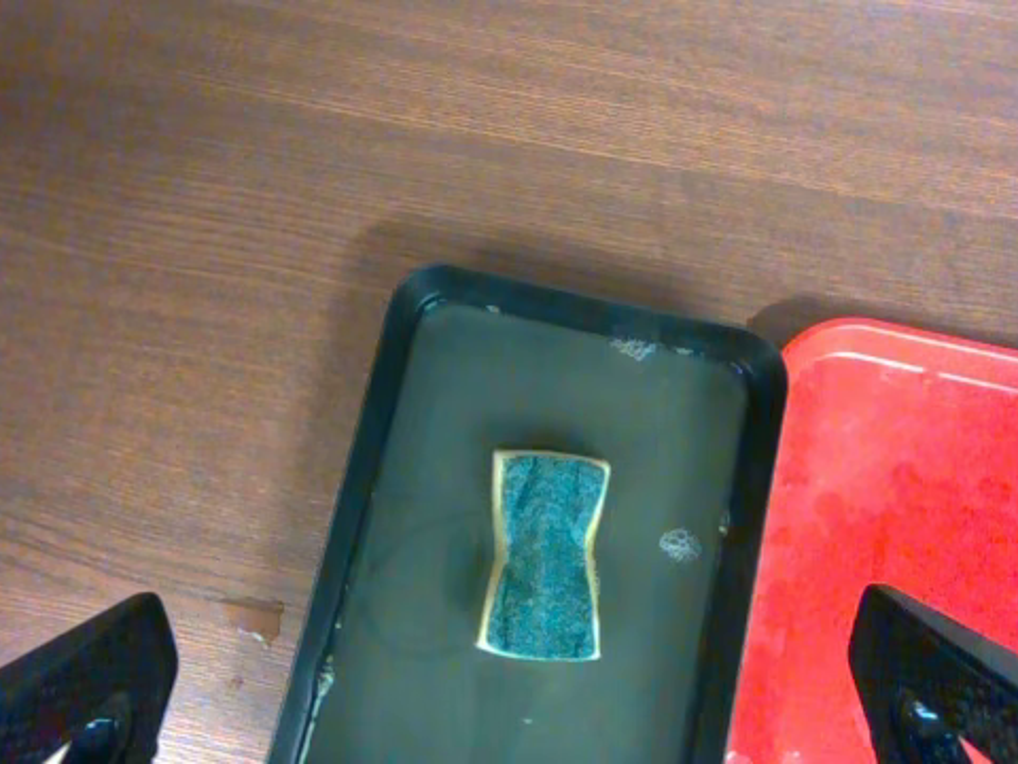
- If the goal is to get the red tray seen at (985, 470) farther from the photo's vertical midline, should I tap its right or left side?
= left
- A puck slides from the red tray seen at (985, 470) horizontally toward the right border of the image. Will it go over the image's central vertical line?
= no
